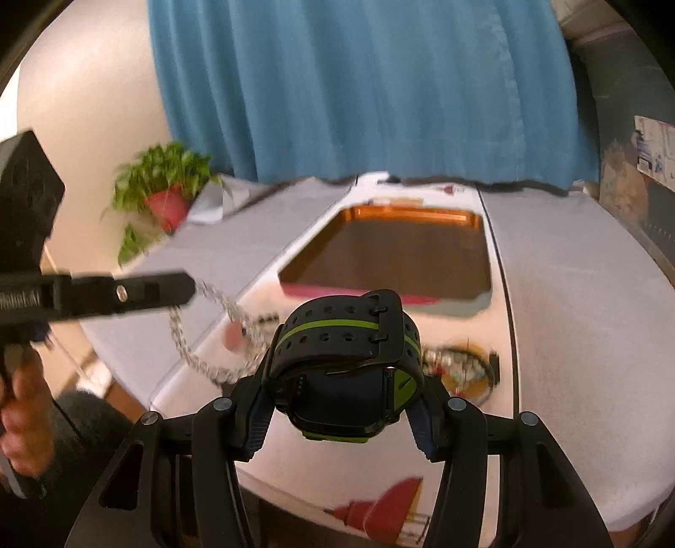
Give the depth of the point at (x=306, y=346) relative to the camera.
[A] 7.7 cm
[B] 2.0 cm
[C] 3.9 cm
[A]
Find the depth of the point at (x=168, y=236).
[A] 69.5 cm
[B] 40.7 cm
[A]
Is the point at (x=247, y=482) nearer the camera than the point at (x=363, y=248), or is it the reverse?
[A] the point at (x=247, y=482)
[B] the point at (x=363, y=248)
[A]
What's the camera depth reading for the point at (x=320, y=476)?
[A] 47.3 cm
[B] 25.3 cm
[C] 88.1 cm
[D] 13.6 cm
[D]
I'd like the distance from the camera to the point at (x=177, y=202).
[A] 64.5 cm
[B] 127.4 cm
[A]
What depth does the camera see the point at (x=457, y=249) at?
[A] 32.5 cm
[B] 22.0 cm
[A]
